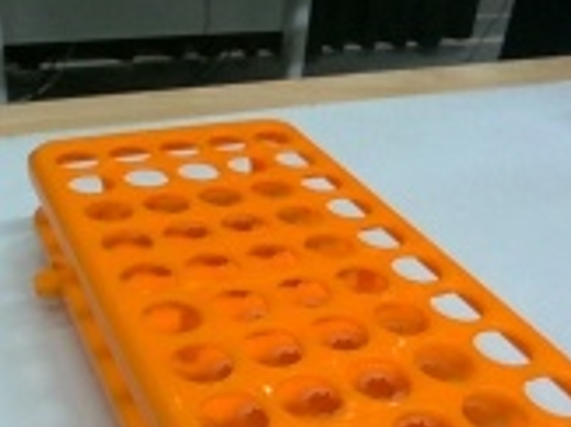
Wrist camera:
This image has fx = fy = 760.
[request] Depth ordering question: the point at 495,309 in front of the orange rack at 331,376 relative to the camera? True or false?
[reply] False
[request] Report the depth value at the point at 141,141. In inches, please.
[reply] About 13.2 in
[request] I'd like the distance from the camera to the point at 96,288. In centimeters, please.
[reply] About 23.9 cm
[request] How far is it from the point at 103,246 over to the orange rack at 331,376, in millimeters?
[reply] About 96 mm
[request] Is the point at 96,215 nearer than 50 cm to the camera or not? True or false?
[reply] True
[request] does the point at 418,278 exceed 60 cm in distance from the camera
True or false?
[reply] False
